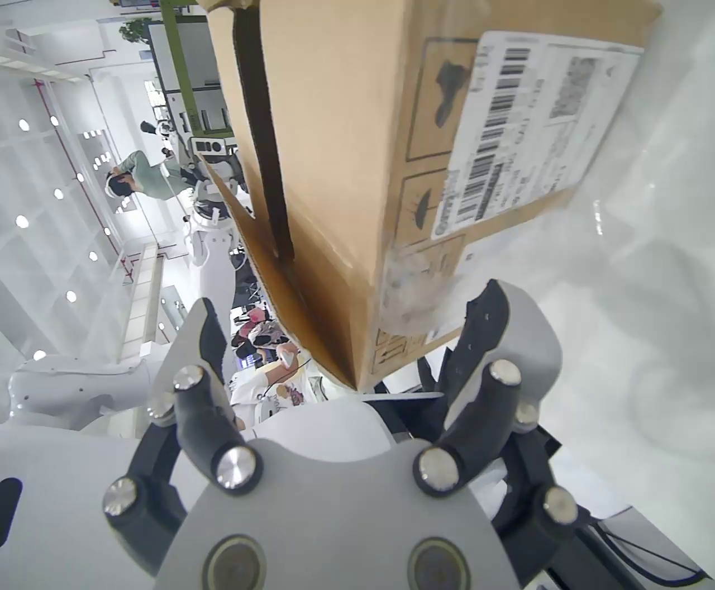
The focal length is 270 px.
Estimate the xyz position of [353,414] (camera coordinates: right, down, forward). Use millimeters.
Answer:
(11, 208, 431)

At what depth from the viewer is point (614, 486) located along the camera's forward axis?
42.1 centimetres

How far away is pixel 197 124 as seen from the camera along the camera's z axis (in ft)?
5.07

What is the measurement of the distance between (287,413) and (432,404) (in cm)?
42.9

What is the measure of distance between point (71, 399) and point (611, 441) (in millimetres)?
903

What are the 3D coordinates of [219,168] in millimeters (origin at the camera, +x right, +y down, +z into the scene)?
(-221, -206, 456)

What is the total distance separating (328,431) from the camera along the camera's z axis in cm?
39.5

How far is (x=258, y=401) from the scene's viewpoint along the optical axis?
1084 mm

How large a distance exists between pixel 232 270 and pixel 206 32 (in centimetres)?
176.8

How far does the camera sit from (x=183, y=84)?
53.81 inches

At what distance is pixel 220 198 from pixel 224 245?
4.39 inches

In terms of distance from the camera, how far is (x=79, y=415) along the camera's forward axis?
16.38 inches

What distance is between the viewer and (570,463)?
0.48 m

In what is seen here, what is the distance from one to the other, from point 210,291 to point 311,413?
0.35m

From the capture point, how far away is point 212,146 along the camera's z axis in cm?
49.1

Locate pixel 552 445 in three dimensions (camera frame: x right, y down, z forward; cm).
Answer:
(42.1, 32.3, 50.5)

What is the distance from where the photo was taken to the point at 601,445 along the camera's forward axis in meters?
0.42

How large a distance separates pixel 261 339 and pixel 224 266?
398.5cm
